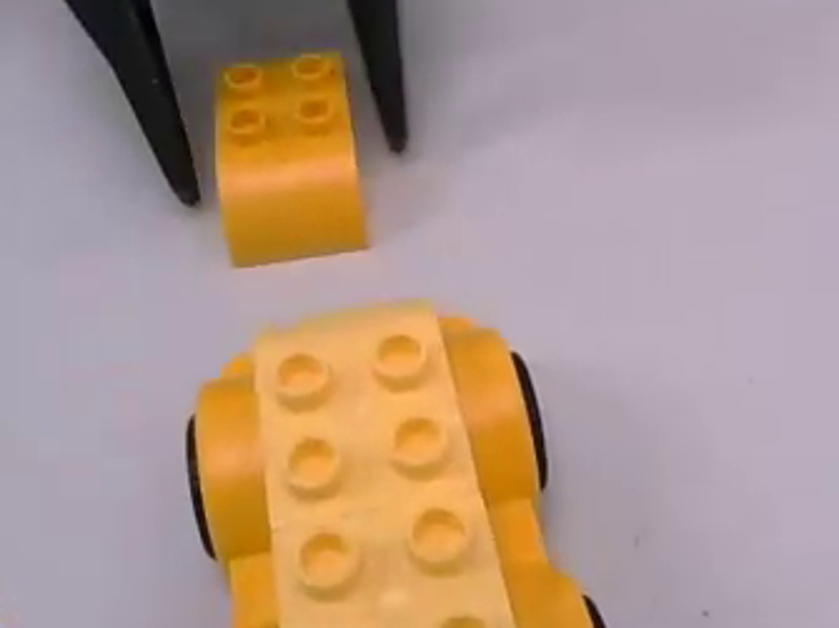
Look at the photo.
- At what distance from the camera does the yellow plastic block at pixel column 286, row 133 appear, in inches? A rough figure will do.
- 9in
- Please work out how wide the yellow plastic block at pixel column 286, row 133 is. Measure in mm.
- 30mm
